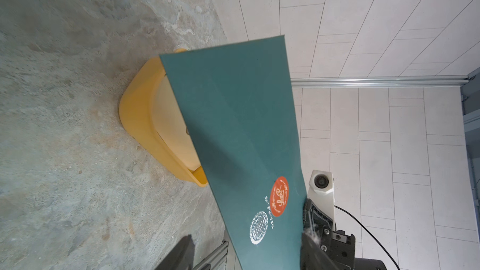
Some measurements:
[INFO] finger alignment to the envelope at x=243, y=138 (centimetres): 0.4 to the left, then 3.8 up
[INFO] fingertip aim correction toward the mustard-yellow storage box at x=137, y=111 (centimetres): 14.2 to the left, then 1.4 up
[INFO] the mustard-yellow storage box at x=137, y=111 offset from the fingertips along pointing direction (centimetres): 15.5
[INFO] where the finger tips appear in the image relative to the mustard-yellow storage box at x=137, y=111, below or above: below
